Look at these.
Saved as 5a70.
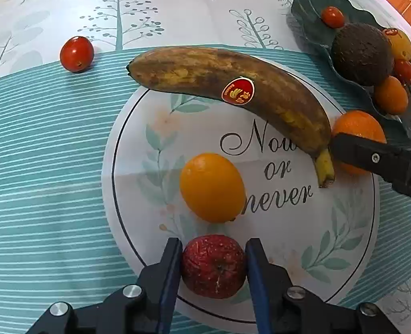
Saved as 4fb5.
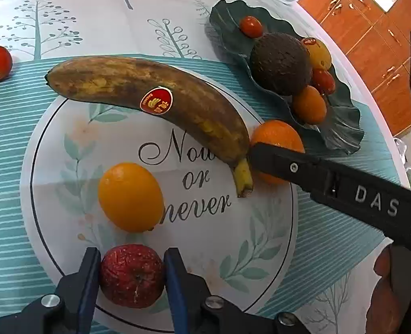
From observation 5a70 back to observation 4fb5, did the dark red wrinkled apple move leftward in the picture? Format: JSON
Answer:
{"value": "yes"}
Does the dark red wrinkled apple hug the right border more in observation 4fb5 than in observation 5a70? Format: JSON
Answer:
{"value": "no"}
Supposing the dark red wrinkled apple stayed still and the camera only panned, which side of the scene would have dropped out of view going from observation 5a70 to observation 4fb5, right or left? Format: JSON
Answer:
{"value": "left"}
